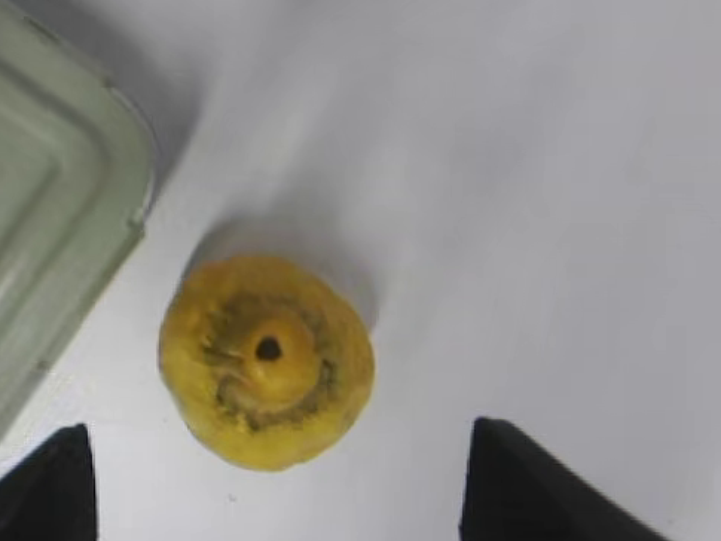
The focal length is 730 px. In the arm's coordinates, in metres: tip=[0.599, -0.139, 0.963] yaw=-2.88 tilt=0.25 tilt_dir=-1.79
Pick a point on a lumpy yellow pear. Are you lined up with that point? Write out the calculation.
Lumpy yellow pear: at (266, 363)
Spot straight below the gripper: (245, 364)
Error right in the image ~ 0.005 m
Error up in the image ~ 0.001 m
Image right, in the arm's axes = (cos(yaw), sin(yaw)) = (cos(-2.88), sin(-2.88)) = (-0.966, -0.259)
Image up, in the arm's axes = (-sin(yaw), cos(yaw)) = (0.259, -0.966)
Move = error right * image right + error up * image up = 0.005 * (-0.966, -0.259) + 0.001 * (0.259, -0.966) = (-0.005, -0.002) m
Goal = tip + move = (0.599, -0.139) + (-0.005, -0.002) = (0.594, -0.141) m
Distance to move = sqrt((-0.005)**2 + (-0.002)**2) = 0.005 m
Lined up (within 0.02 m)? 0.005 < 0.02, so yes
